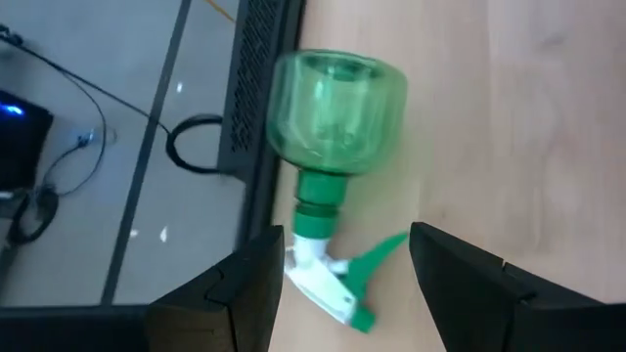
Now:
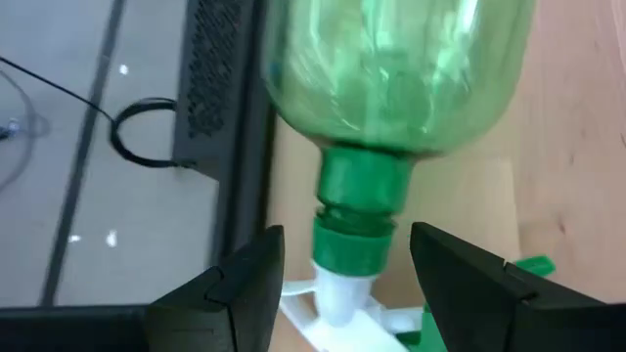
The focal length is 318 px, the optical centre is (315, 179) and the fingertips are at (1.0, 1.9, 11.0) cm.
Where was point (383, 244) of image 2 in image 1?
[332, 221]
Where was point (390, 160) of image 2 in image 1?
[336, 178]
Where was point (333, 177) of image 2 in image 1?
[304, 187]
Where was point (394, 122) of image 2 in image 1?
[335, 159]
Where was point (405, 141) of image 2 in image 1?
[343, 168]
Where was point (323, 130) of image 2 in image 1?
[300, 162]
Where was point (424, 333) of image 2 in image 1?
[348, 273]
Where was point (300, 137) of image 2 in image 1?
[289, 163]
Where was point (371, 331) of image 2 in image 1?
[322, 271]
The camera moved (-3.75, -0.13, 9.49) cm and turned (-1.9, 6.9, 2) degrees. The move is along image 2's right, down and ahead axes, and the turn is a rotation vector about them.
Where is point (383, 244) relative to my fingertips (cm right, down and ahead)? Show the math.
In image 1: (332, 221)
Lens distortion: small
Corrected for the turn = (332, 221) rotated by (1.9, -6.9, -2) degrees = (295, 210)
Disparity in x = 295 − 383 = -88 px
Pixels from centre = 295 − 315 = -20 px
Depth = (focal length × move right − pixels from centre × move ahead) ÷ disparity = (318 × (-3.75) − (-20) × 9.49) ÷ (-88) = (-1192.5 − (-189.8)) ÷ (-88) = -1002.7 ÷ (-88) = 11.4 cm
Right of the camera = (x − centre x) × depth ÷ focal length = (383 − 315) × 11.4 ÷ 318 = 2.4 cm
Down from the camera = (y − centre y) × depth ÷ focal length = (244 − 179) × 11.4 ÷ 318 = 2.3 cm
Offset = (right, down, depth) − fingertips = (2.4, 2.3, 11.4) − (1.0, 1.9, 11.0) = (1.4, 0.4, 0.4) cm
Would the fingertips close on that exact spot? yes
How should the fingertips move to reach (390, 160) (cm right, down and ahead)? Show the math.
In image 1: (336, 178)
Lens distortion: small
Corrected for the turn = (336, 178) rotated by (1.9, -6.9, -2) degrees = (297, 167)
Disparity in x = 297 − 390 = -93 px
Pixels from centre = 297 − 315 = -18 px
Depth = (focal length × move right − pixels from centre × move ahead) ÷ disparity = (318 × (-3.75) − (-18) × 9.49) ÷ (-93) = (-1192.5 − (-170.82)) ÷ (-93) = -1021.68 ÷ (-93) = 11.0 cm
Right of the camera = (x − centre x) × depth ÷ focal length = (390 − 315) × 11.0 ÷ 318 = 2.6 cm
Down from the camera = (y − centre y) × depth ÷ focal length = (160 − 179) × 11.0 ÷ 318 = -0.7 cm
Offset = (right, down, depth) − fingertips = (2.6, -0.7, 11.0) − (1.0, 1.9, 11.0) = (1.6, -2.6, 0.0) cm
Would the fingertips close on that exact spot? no
